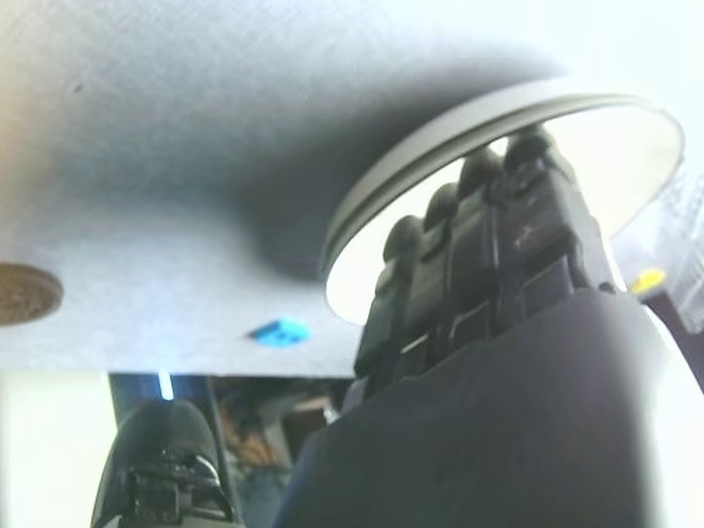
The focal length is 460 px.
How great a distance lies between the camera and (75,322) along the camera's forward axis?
0.254 metres

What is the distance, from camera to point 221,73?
5.81 inches

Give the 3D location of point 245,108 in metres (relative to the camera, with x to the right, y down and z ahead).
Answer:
(-0.035, -0.051, 0.162)

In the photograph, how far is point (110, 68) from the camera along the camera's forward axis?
135mm

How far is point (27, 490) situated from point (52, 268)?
0.416 metres

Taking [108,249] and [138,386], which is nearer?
[108,249]

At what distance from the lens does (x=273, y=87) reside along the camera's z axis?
0.517 feet

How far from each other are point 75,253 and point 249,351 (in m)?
0.200

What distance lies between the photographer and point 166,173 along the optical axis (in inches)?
6.99

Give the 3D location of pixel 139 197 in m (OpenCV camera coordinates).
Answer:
(-0.079, -0.025, 0.185)

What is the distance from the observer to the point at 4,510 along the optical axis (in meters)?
0.476

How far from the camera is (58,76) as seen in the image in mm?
133

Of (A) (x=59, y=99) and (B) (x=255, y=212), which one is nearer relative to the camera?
(A) (x=59, y=99)

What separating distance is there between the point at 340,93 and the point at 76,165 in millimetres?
90

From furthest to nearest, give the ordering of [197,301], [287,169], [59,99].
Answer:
[197,301] → [287,169] → [59,99]

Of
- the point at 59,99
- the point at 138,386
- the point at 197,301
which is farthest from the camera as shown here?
the point at 138,386

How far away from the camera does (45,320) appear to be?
0.794ft

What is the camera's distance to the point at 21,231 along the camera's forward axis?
0.182 meters

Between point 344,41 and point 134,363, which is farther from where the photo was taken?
point 134,363

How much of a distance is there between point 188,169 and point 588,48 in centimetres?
16.1

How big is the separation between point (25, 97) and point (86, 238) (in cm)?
7.3

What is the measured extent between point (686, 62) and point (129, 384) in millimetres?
625

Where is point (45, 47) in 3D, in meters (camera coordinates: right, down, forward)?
(-0.075, -0.053, 0.125)
